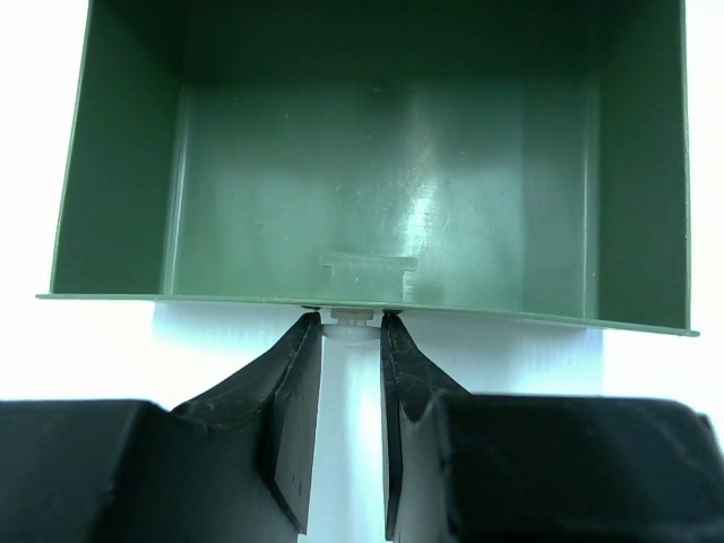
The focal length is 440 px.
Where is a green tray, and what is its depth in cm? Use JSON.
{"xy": [460, 155], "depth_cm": 18.3}
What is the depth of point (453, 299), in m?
0.173
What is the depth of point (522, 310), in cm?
17.0
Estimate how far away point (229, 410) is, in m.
0.073
